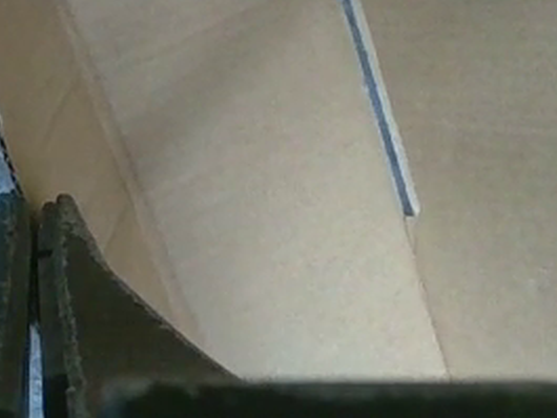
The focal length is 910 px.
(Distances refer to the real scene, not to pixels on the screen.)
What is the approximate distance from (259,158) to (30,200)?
72mm

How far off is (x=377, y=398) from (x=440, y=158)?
17.4cm

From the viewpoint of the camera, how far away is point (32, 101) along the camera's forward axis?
6.20 inches

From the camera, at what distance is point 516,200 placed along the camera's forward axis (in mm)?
194

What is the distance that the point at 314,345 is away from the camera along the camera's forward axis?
0.716 feet

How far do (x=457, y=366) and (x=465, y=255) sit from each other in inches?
1.20

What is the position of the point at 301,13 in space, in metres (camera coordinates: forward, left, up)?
(0.204, -0.005, 0.043)

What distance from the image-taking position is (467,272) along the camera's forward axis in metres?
0.212

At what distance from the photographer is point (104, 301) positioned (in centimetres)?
9.7

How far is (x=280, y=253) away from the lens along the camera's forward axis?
8.33 inches

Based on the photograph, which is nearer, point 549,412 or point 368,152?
point 549,412

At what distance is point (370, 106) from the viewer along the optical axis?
21.5cm

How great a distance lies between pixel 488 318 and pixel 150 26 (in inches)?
3.72

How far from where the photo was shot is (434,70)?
0.198 metres

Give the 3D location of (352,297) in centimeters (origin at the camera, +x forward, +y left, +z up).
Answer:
(21.9, -1.5, -1.9)

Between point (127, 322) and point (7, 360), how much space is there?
0.015 metres

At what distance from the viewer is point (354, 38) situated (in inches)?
8.27

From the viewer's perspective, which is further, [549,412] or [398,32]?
[398,32]

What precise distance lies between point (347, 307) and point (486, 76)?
0.203ft

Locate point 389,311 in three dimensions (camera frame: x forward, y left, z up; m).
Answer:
(0.223, -0.023, -0.023)
